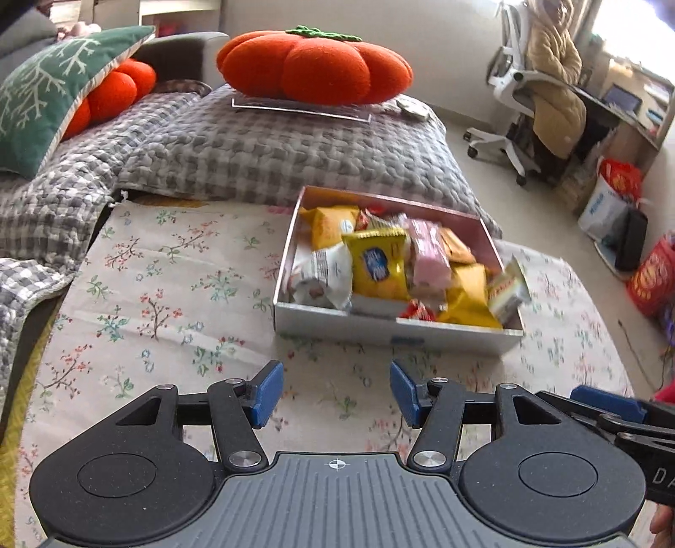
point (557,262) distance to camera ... 469 mm
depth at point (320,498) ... 50 mm
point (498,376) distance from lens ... 298 mm
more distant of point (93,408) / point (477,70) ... Point (477,70)
